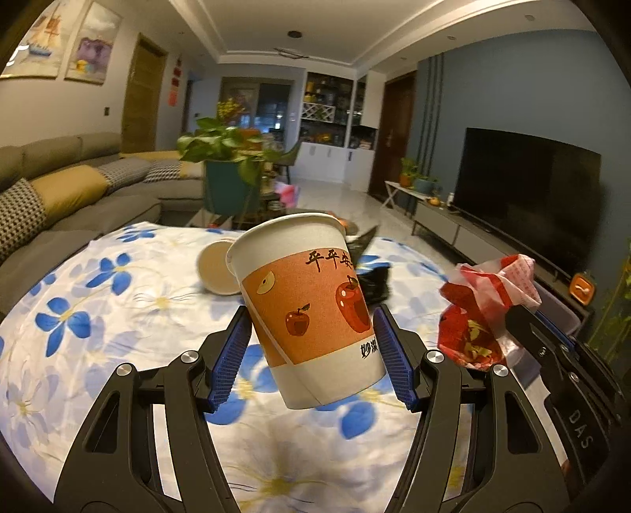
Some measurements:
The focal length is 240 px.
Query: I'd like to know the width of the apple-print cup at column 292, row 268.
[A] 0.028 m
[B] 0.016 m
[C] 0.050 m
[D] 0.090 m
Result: C
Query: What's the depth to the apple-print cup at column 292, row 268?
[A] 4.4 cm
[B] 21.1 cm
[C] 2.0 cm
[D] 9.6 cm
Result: D
